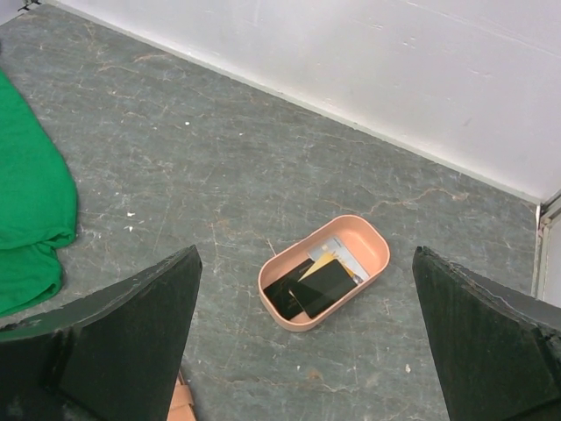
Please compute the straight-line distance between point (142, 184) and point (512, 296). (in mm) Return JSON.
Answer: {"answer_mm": 597}
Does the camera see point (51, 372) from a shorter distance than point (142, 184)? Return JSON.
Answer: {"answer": true}
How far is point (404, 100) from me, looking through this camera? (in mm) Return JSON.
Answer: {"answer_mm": 655}
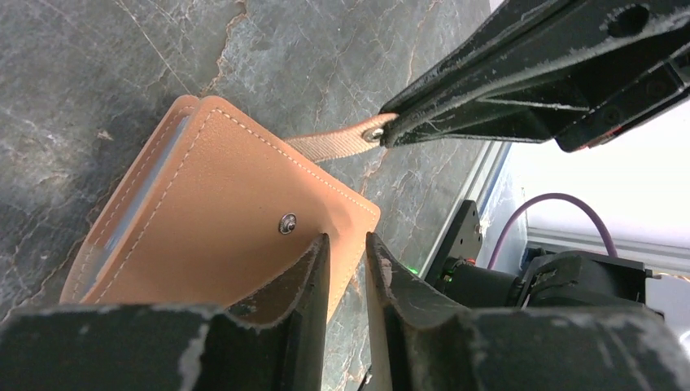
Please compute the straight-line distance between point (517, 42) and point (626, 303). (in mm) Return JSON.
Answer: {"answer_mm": 211}
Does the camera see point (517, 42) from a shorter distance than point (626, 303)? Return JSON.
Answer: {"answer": true}
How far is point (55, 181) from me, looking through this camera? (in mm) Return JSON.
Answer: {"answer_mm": 102}
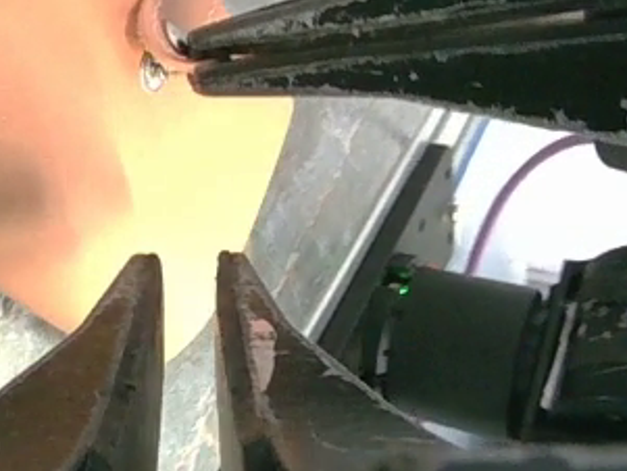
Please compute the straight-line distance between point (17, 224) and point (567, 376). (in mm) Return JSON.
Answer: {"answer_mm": 236}
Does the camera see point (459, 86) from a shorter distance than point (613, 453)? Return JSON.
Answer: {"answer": false}
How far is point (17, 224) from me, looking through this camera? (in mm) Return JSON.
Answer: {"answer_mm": 138}
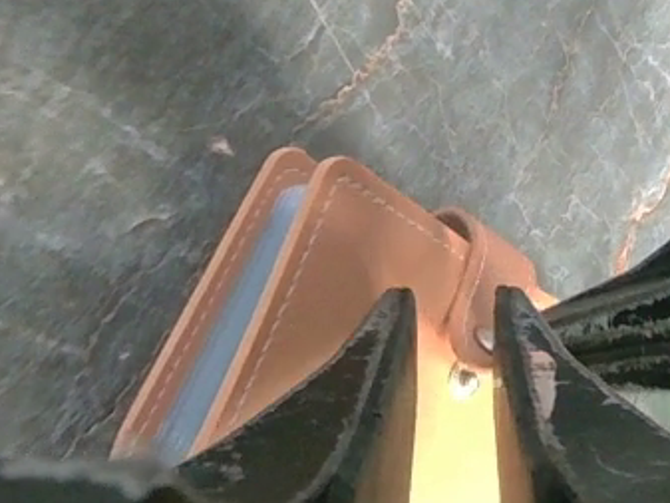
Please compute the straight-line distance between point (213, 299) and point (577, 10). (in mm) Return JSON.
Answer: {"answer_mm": 126}
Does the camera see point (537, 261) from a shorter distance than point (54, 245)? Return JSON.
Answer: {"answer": false}
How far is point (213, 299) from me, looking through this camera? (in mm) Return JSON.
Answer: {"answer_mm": 160}
